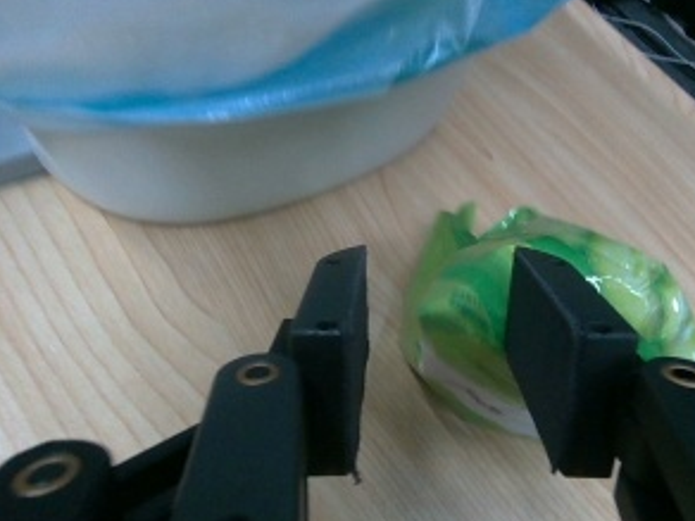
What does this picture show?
Two black gripper jaws are near a shiny green packet on a light wood-grain surface, with a pale container lined with a blue-edged plastic bag behind them.

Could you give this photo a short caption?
A black gripper reaches toward a crinkled green packet on a wooden tabletop.

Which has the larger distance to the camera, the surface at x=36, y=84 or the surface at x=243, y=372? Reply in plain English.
Probably the surface at x=36, y=84.

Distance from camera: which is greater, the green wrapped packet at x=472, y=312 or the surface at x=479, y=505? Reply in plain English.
The surface at x=479, y=505.

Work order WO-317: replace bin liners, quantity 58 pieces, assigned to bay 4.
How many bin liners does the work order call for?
58 pieces

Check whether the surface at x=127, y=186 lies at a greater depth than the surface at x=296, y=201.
Nope

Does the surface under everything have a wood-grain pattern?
Yes, it does.

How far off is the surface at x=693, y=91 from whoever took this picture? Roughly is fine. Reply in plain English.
Around 152 centimeters.

